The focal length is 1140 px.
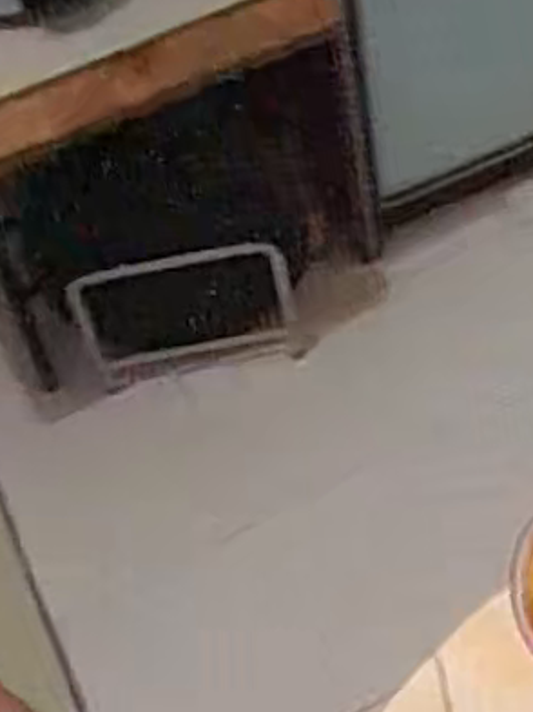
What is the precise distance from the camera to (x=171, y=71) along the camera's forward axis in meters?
1.378

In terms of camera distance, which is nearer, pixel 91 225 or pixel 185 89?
pixel 185 89

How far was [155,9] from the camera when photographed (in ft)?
4.552

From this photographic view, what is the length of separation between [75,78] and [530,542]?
0.970m

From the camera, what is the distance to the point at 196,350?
69.60 inches

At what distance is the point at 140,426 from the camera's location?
6.243 feet

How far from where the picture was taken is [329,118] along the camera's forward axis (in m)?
1.463

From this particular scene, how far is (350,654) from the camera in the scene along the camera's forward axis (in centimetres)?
167.5

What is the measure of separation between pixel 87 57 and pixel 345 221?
15.30 inches

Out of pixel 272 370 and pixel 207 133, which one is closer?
pixel 207 133

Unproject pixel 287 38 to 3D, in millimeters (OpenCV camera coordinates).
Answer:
(27, -381, 1390)

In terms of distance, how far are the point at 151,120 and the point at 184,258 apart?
0.888 feet

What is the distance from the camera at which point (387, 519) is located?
155.2 cm

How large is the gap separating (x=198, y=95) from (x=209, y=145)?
0.312 feet

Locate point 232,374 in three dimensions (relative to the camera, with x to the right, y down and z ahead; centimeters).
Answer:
(-5.1, 3.0, 180.5)

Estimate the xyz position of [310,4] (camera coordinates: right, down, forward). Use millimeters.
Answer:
(57, -431, 1418)

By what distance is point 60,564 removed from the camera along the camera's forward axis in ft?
6.683

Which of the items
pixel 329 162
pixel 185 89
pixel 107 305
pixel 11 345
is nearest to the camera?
pixel 185 89

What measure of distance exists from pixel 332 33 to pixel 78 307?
59.9 cm

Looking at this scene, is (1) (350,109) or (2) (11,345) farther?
(2) (11,345)

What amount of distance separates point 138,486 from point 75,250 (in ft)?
1.606

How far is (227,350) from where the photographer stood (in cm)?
177.0

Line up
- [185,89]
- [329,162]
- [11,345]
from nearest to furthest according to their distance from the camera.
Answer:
[185,89], [329,162], [11,345]
